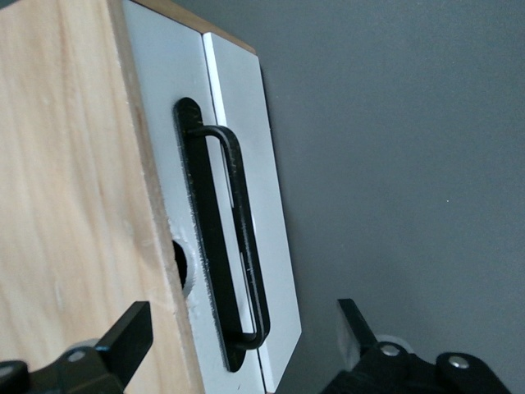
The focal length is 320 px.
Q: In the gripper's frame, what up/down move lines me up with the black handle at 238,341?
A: 5.1cm down
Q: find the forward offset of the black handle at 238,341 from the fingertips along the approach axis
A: 7.1cm
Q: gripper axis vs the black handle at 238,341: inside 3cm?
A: no
